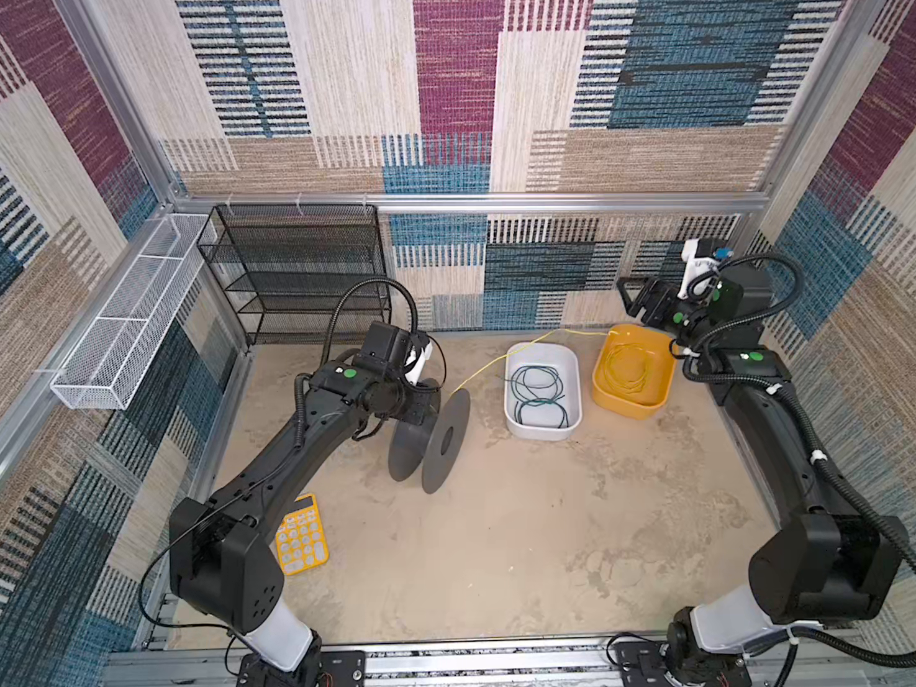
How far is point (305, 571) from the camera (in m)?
0.846
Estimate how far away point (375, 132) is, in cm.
87.9
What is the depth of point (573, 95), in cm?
83.9
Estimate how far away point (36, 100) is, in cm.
65.5
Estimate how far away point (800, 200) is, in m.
0.902
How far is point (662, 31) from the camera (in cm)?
76.7
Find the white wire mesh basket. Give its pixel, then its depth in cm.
(111, 364), 71.8 cm
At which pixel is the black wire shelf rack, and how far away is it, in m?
(290, 274), 1.123 m
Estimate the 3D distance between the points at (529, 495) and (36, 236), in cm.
90.0
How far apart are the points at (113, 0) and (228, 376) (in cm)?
74.9
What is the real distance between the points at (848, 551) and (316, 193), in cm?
100.1
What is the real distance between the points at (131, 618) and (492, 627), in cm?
62.5
